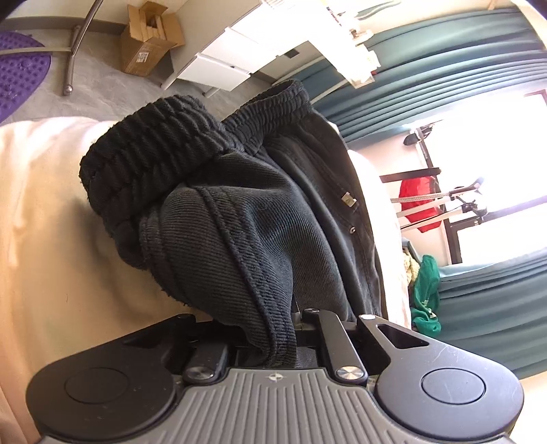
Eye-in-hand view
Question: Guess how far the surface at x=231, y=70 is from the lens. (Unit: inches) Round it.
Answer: Somewhere near 40 in.

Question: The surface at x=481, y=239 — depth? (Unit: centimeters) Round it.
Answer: Depth: 158 cm.

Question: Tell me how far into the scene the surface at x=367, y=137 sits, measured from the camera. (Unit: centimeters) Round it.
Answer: It's 171 cm away.

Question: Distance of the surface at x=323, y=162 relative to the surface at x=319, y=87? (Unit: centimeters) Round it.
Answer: My estimate is 179 cm.

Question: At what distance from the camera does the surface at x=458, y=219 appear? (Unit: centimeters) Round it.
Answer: The camera is 167 cm from the surface at x=458, y=219.

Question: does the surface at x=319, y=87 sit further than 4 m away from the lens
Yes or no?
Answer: No.

